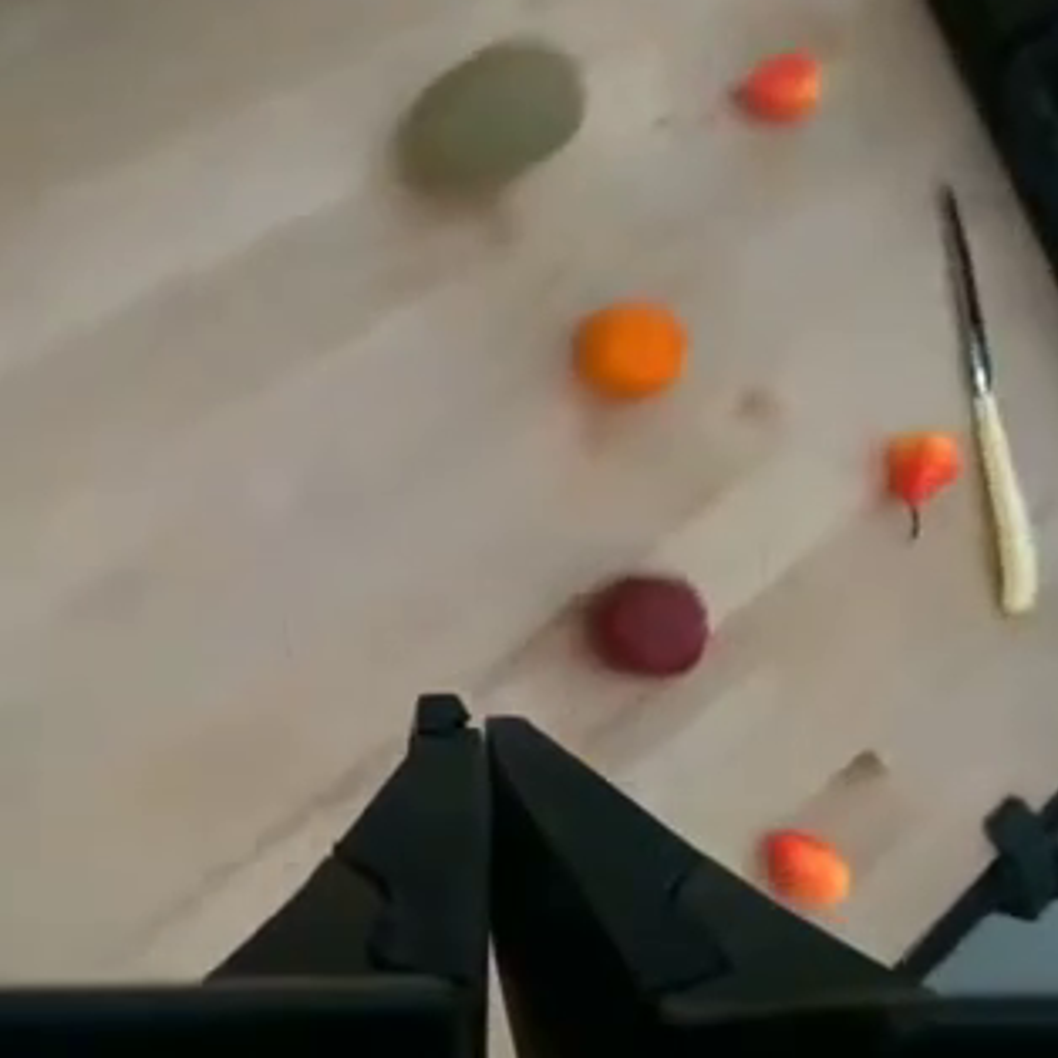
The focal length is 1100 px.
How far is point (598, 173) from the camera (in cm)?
46.9
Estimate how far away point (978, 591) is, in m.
0.540
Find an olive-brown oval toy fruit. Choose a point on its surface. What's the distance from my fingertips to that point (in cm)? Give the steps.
Where the fingertips would meet: pixel (474, 754), depth ≈ 11.0 cm
Olive-brown oval toy fruit: pixel (493, 116), depth ≈ 40.7 cm
Forward = object depth − fingertip depth = 40.7 − 11.0 = 29.7 cm
Right of the fingertips ≈ 3.5 cm
Down from the fingertips ≈ -18.7 cm
Distance = √(forward² + right² + down²) = √(29.7² + 3.5² + (-18.7)²) = 35.3 cm
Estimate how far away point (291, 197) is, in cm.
41.5
